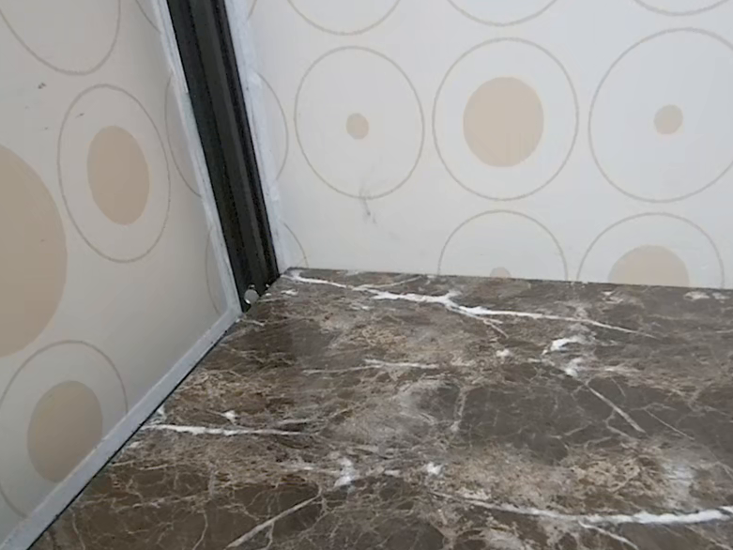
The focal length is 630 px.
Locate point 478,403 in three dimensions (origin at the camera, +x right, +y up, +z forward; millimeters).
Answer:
(62, -67, 338)

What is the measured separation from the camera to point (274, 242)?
22.10 inches

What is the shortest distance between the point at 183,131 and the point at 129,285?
124 mm

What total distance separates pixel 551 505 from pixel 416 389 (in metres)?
0.110

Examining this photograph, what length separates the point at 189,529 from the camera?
0.283 metres

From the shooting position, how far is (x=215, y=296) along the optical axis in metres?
0.541

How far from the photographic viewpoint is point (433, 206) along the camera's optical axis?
0.506 m

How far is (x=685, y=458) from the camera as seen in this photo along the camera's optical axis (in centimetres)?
28.2

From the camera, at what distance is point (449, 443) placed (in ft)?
1.025

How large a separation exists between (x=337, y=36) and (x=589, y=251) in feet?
0.780

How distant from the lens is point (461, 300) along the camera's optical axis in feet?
1.451

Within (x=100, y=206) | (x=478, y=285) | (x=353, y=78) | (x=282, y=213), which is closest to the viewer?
(x=100, y=206)

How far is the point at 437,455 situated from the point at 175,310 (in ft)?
0.867

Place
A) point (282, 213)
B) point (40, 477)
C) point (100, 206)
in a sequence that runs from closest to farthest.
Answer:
1. point (40, 477)
2. point (100, 206)
3. point (282, 213)

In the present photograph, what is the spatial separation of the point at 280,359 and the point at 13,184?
6.68 inches

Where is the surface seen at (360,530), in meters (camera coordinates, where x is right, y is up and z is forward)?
(-0.002, -0.107, 0.270)

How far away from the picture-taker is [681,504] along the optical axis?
258 millimetres

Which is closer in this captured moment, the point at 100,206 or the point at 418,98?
the point at 100,206

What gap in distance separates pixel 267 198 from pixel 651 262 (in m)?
0.312

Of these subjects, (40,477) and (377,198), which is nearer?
(40,477)

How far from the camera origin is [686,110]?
425 millimetres

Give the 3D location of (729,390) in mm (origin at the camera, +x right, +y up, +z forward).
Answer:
(195, -58, 320)
